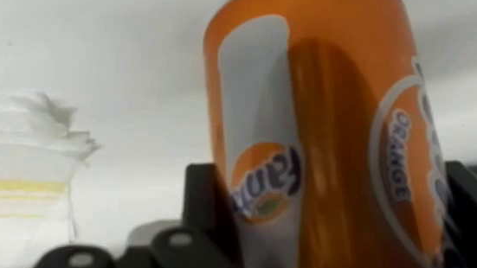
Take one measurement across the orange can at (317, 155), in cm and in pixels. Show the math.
True size ≈ 5.2 cm
Opposite edges: (216, 167), (438, 141)
Apparent size = √((438 − 216)² + (167 − 141)²) = 224 px
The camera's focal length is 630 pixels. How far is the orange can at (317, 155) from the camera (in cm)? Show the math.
Distance from the camera = focal length × true size ÷ apparent size = 630 × 5.2 ÷ 224 = 14.6 cm
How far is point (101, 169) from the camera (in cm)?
25.2
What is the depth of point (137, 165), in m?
0.254
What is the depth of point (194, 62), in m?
0.191
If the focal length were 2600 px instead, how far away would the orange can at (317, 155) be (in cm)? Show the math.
Distance from the camera = focal length × true size ÷ apparent size = 2600 × 5.2 ÷ 224 = 60.4 cm
